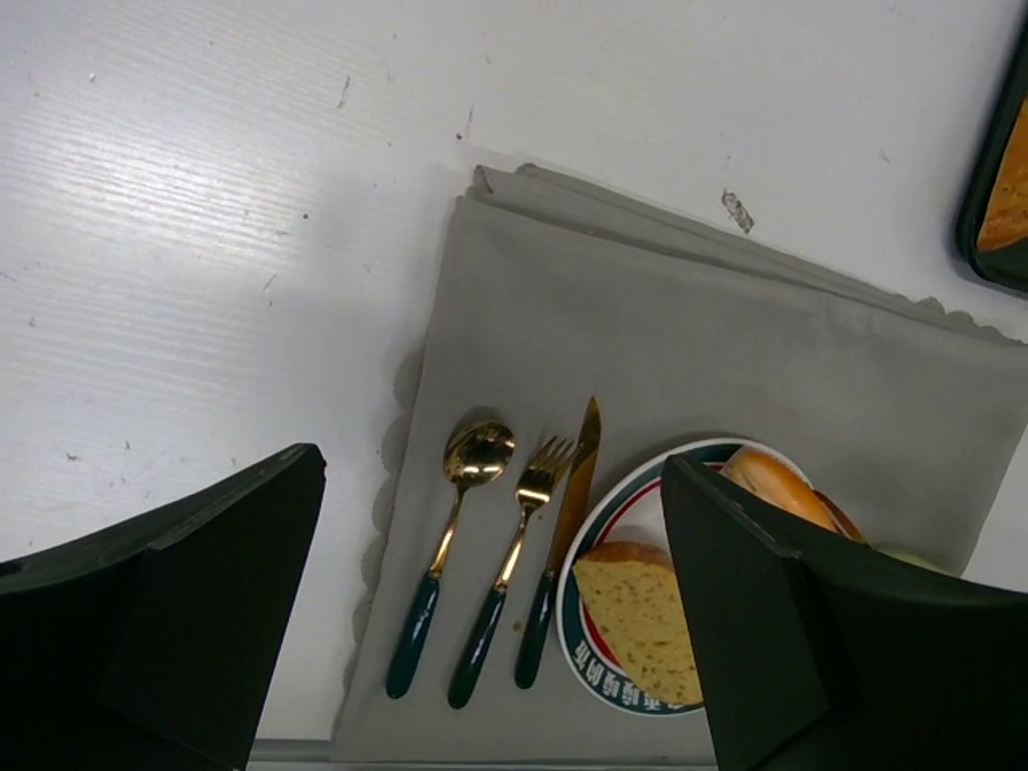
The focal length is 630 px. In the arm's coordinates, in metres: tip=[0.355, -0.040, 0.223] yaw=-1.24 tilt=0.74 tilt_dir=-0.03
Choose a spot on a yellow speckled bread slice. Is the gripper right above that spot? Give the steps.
Yellow speckled bread slice: pixel (627, 579)
Where the gripper would land: (388, 347)
Gap right in the image ≈ 0.126 m
Gap up in the image ≈ -0.132 m
Image right, in the arm's axes = (cos(yaw), sin(yaw)) = (cos(-1.24), sin(-1.24)) = (0.325, -0.946)
Image up, in the arm's axes = (-sin(yaw), cos(yaw)) = (0.946, 0.325)
Move = gap right × image right + gap up × image up = 0.126 × (0.325, -0.946) + (-0.132) × (0.946, 0.325) = (-0.084, -0.162) m
New position = tip + move = (0.355, -0.040) + (-0.084, -0.162) = (0.271, -0.202) m
Distance to move = √((-0.084)² + (-0.162)²) = 0.182 m
Lined up (within 0.02 m)? 0.182 ≥ 0.02, so no
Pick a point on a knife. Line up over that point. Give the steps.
Knife: pixel (575, 493)
Where the gripper would land: (388, 347)
Gap right in the image ≈ 0.112 m
Gap up in the image ≈ -0.096 m
Image right, in the arm's axes = (cos(yaw), sin(yaw)) = (cos(-1.24), sin(-1.24)) = (0.325, -0.946)
Image up, in the arm's axes = (-sin(yaw), cos(yaw)) = (0.946, 0.325)
Move = gap right × image right + gap up × image up = 0.112 × (0.325, -0.946) + (-0.096) × (0.946, 0.325) = (-0.054, -0.137) m
New position = tip + move = (0.355, -0.040) + (-0.054, -0.137) = (0.301, -0.177) m
Distance to move = √((-0.054)² + (-0.137)²) = 0.147 m
Lined up already (within 0.02 m)? 0.147 ≥ 0.02, so no
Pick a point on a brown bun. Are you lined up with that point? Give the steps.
Brown bun: pixel (758, 473)
Where the gripper would land: (388, 347)
Gap right in the image ≈ 0.205 m
Gap up in the image ≈ -0.074 m
Image right, in the arm's axes = (cos(yaw), sin(yaw)) = (cos(-1.24), sin(-1.24)) = (0.325, -0.946)
Image up, in the arm's axes = (-sin(yaw), cos(yaw)) = (0.946, 0.325)
Move = gap right × image right + gap up × image up = 0.205 × (0.325, -0.946) + (-0.074) × (0.946, 0.325) = (-0.003, -0.218) m
New position = tip + move = (0.355, -0.040) + (-0.003, -0.218) = (0.352, -0.258) m
Distance to move = √((-0.003)² + (-0.218)²) = 0.218 m
Lined up (within 0.02 m)? 0.218 ≥ 0.02, so no
